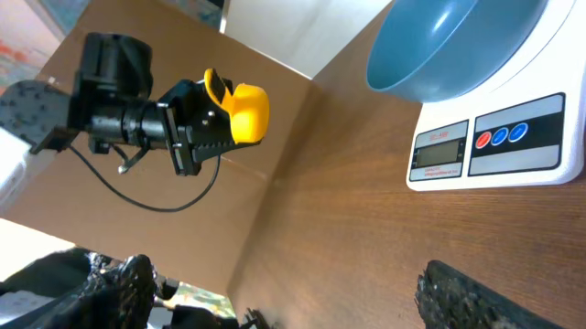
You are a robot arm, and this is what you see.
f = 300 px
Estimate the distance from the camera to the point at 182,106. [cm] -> Roughly 32.4 cm.
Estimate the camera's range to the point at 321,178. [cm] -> Roughly 59.8 cm.
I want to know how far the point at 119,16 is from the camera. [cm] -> Roughly 95.1 cm.
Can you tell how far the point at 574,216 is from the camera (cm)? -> Roughly 18.4 cm.
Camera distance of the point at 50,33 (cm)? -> Roughly 158.6 cm.
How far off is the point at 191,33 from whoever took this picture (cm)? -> Roughly 101.4 cm.
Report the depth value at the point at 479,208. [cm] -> Roughly 24.6 cm.
